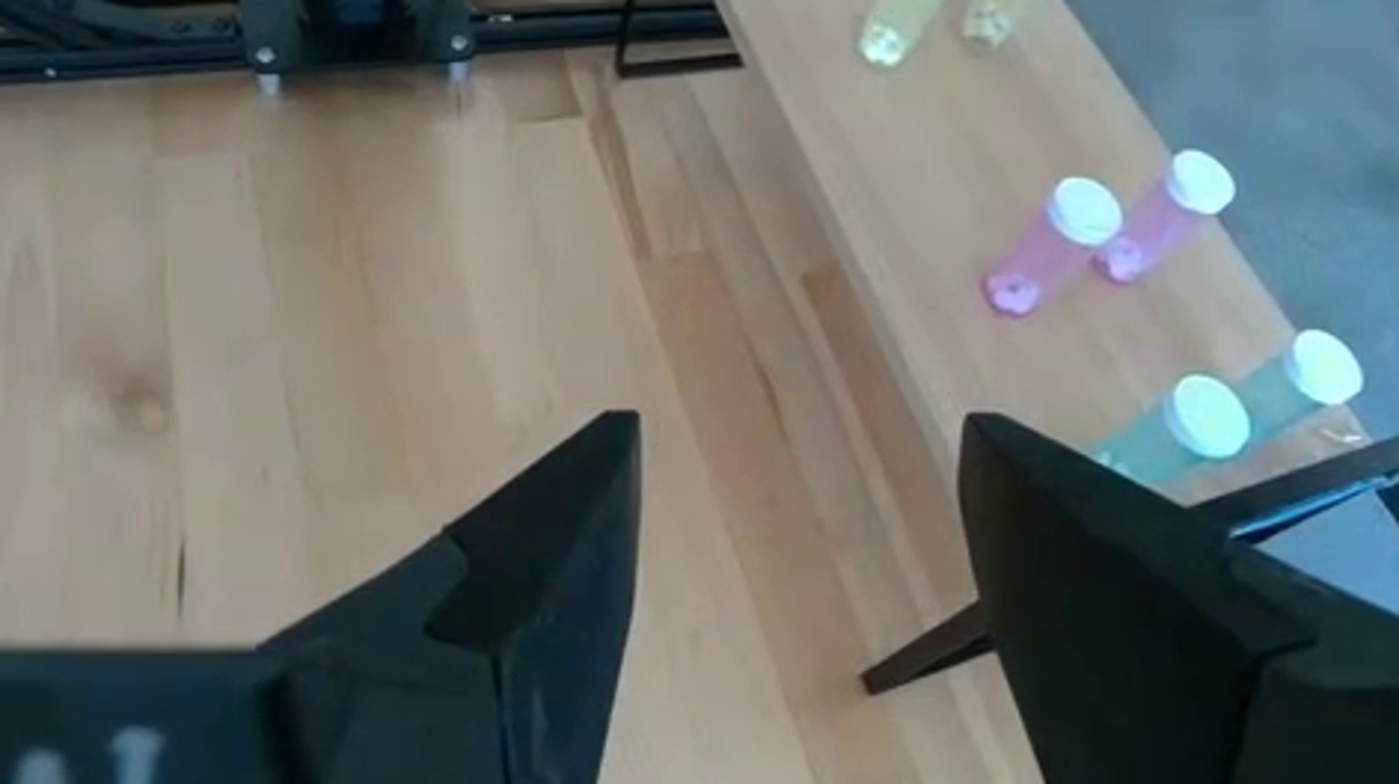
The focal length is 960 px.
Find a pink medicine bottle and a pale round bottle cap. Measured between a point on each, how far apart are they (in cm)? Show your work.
Pink medicine bottle: at (1192, 194), depth: about 37.8 cm
Pale round bottle cap: at (1085, 215), depth: about 35.1 cm
Difference across the image: about 5.4 cm
Depth difference = 37.8 - 35.1 = 2.7 cm
Straight-line distance = sqrt(difference across the image^2 + depth difference^2) = sqrt(5.4^2 + 2.7^2) = 6.0 cm
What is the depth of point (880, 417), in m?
0.53
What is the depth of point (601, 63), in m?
0.62
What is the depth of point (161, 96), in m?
0.53
